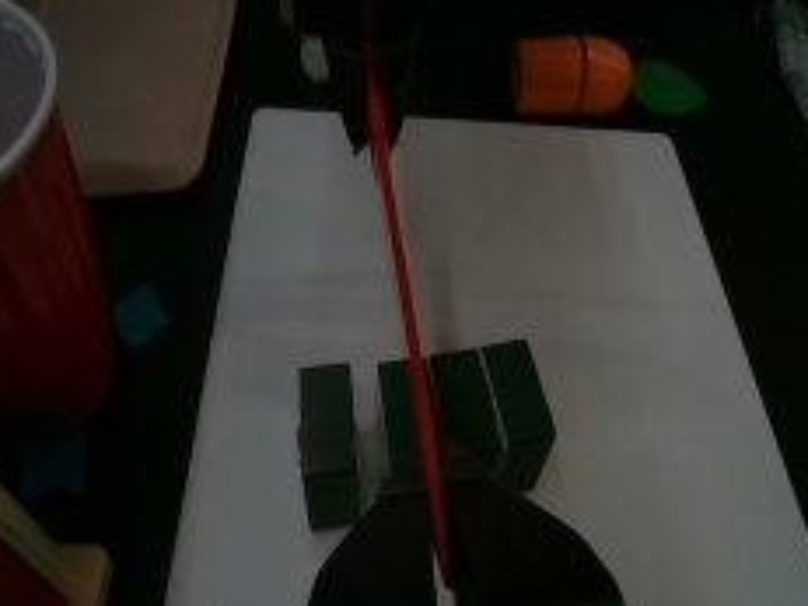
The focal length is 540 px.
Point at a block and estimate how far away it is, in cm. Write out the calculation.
Pixel: (344, 436)
Edge pixels: (302, 449), (355, 446)
Span in pixels = √((355 - 302)² + (449 - 446)²) = 53 px
True span ≈ 1.9 cm
Distance from the camera = focal length · true span / span in pixels = 540 · 1.9 / 53 = 19.4 cm
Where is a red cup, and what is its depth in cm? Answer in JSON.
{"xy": [8, 194], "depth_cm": 16.7}
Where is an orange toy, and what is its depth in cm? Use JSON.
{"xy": [571, 71], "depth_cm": 34.6}
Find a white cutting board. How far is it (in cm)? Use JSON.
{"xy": [571, 278], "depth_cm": 29.7}
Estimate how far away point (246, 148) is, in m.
0.32
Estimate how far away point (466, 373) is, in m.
0.22
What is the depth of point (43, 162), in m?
0.18
